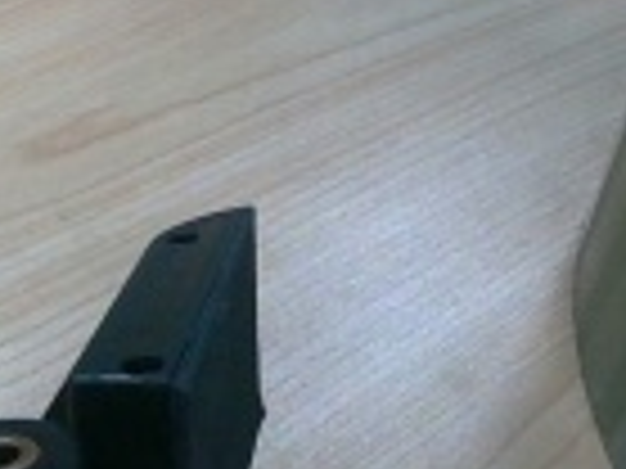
distance from camera to the surface at (x=367, y=20) in millimetres? Answer in JSON.
Answer: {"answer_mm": 229}
How far is the surface at (x=322, y=187) located from the surface at (x=367, y=20) in millimetres? Answer in JSON.
Answer: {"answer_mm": 51}
Need depth of the surface at (x=33, y=146) from the camera. Use millimetres. Answer in JSON.
Answer: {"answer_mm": 197}
